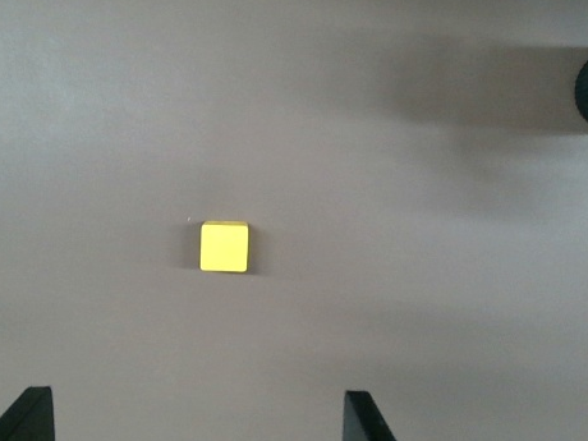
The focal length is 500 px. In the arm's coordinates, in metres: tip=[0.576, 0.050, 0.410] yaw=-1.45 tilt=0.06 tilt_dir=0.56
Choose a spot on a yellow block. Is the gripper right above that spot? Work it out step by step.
Yellow block: pixel (225, 239)
Going straight down, the gripper lands at: (231, 259)
Gap right in the picture ≈ -0.007 m
Gap up in the picture ≈ 0.021 m
Picture right, in the arm's axes = (cos(yaw), sin(yaw)) = (cos(-1.45), sin(-1.45)) = (0.121, -0.993)
Picture up, in the arm's axes = (-sin(yaw), cos(yaw)) = (0.993, 0.121)
Move = gap right × picture right + gap up × picture up = -0.007 × (0.121, -0.993) + 0.021 × (0.993, 0.121) = (0.020, 0.009) m
Goal = tip + move = (0.576, 0.050) + (0.020, 0.009) = (0.596, 0.059) m
Length of the move = √(0.020² + 0.009²) = 0.022 m
Lined up (within 0.02 m)? 0.022 ≥ 0.02, so no
